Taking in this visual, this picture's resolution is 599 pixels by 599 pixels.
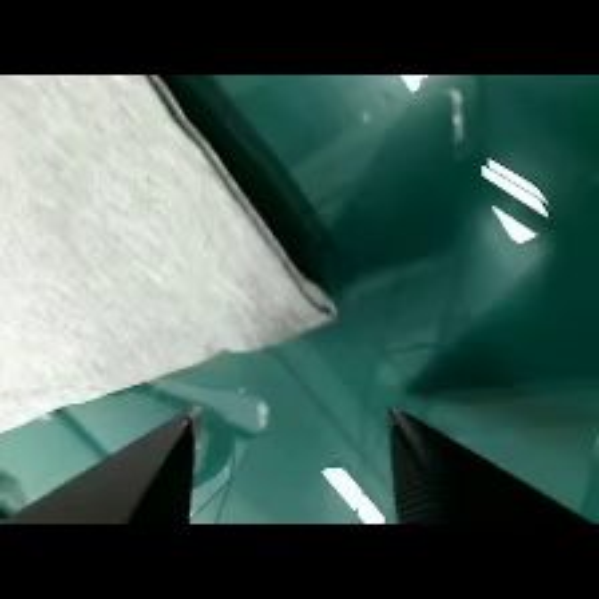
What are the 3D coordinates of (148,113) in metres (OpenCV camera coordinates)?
(-0.026, -0.052, 0.145)

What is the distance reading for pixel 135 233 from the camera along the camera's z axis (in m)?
0.176

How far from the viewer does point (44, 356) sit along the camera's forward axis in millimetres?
253

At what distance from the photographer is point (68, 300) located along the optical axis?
21.6 centimetres

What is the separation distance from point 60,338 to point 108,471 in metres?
0.125

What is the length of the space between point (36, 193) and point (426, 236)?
0.117m

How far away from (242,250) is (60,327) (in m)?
0.102

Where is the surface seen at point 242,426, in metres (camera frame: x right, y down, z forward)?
(-0.007, 0.034, 0.223)

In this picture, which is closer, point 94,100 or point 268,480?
point 94,100

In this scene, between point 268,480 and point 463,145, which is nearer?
point 463,145

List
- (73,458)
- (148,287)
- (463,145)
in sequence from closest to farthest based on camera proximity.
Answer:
(463,145) < (148,287) < (73,458)

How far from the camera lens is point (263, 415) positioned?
21.2cm

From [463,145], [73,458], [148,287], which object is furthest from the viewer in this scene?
[73,458]

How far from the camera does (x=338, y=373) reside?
0.179m

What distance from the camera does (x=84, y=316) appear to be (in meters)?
0.219

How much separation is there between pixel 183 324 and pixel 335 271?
0.060 meters

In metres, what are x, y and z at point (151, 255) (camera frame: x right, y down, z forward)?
(-0.032, -0.023, 0.178)

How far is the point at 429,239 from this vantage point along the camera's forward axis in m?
0.137

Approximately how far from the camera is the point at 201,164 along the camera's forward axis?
0.148m

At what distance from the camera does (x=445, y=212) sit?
13.0 centimetres

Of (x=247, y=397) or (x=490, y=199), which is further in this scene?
(x=247, y=397)

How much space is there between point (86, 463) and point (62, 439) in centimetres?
1.8

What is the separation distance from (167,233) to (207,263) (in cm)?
1.4
